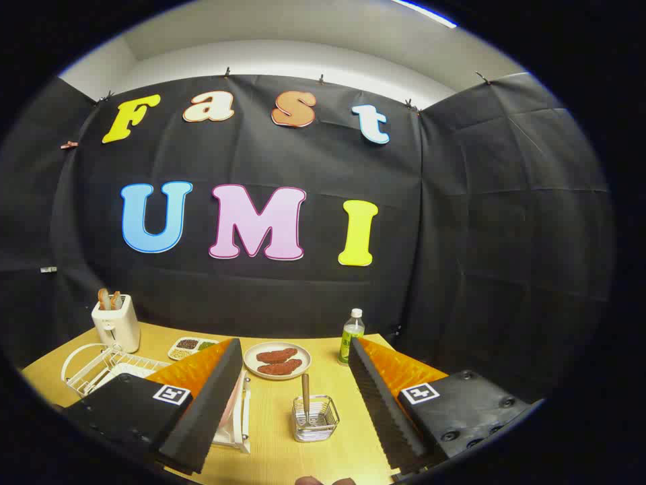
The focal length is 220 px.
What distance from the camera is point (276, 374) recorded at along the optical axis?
453 mm

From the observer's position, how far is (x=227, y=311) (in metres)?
0.71

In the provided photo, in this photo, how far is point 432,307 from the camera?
860mm

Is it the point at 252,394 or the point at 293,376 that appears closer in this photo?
the point at 252,394

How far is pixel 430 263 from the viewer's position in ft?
3.03

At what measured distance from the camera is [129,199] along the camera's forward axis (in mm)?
588

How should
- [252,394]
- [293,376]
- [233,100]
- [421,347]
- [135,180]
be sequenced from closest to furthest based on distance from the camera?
[252,394]
[293,376]
[135,180]
[233,100]
[421,347]

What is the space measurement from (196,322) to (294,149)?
0.86 metres

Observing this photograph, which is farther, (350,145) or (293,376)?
(350,145)

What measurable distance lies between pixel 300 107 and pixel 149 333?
4.007 ft

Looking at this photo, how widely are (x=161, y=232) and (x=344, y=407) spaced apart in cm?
83.9

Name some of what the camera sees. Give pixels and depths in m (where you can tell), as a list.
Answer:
- plate (278, 373): 0.457 m
- green-labelled bottle (350, 331): 0.529 m
- white toaster (116, 322)
- white wire rack (99, 366)
- spoon (305, 397): 0.287 m
- light wooden counter (267, 431)

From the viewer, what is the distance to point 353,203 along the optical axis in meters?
0.88

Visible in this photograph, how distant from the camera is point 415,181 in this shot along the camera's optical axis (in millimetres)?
999

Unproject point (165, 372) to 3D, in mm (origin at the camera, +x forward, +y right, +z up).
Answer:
(70, -78, -76)

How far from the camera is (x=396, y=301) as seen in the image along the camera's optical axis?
0.95 meters

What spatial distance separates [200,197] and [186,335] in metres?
0.57

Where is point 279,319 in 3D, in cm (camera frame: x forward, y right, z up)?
(76.7, -15.8, -33.1)
